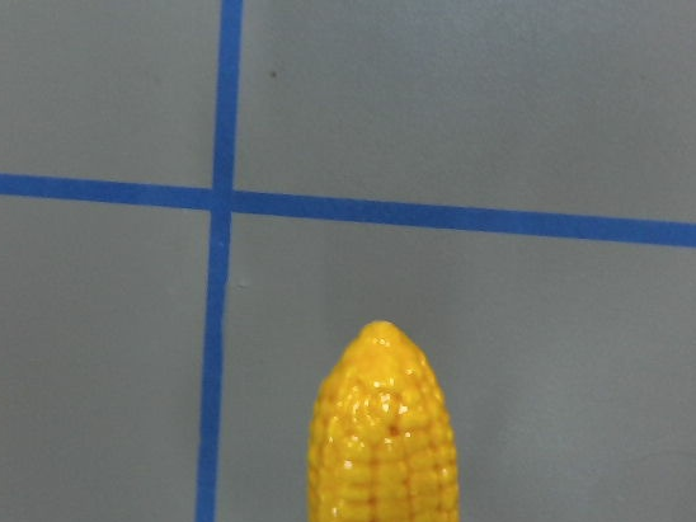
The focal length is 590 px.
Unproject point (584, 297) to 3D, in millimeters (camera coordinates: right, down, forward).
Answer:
(103, 16, 257)

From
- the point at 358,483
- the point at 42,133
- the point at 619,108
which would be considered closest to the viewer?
the point at 358,483

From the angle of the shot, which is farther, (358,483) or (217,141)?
(217,141)

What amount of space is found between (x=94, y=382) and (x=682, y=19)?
0.308m

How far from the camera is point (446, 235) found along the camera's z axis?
260 mm

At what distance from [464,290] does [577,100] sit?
0.093m

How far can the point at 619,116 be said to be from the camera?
0.247 metres

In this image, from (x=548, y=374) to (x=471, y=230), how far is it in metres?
0.072

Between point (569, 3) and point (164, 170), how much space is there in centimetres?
19.1

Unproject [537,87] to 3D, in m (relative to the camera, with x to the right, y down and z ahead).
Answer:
(0.080, -0.074, 0.249)

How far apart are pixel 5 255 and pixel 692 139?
31.7cm

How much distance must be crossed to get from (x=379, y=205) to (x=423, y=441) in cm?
13.5

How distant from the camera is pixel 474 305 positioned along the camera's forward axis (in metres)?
0.262

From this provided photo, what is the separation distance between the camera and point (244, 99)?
0.861 feet

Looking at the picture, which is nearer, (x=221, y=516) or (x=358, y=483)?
(x=358, y=483)

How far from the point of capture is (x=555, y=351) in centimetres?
26.0

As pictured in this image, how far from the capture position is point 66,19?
0.267 m

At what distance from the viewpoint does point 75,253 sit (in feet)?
0.914

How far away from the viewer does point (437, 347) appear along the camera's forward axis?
0.871ft

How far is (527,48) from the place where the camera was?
24.8 centimetres

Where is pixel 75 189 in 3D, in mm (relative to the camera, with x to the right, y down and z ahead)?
(-130, -34, 275)

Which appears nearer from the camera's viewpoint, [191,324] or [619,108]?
[619,108]

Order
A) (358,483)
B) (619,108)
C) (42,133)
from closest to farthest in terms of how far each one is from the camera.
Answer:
(358,483) → (619,108) → (42,133)
